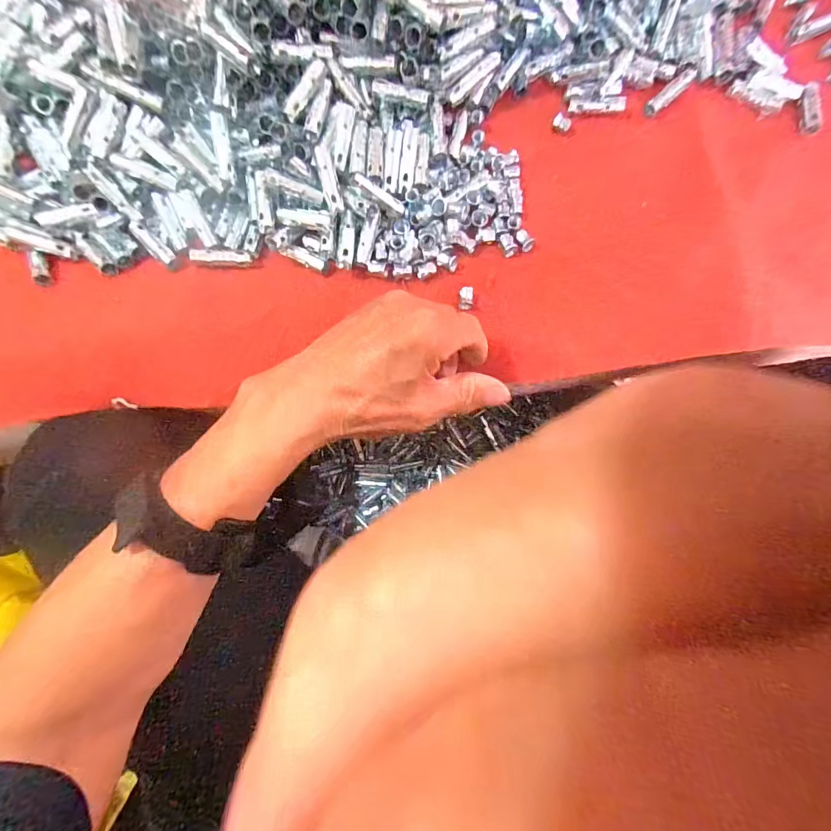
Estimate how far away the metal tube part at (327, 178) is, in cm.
27.0
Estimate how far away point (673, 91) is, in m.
0.294
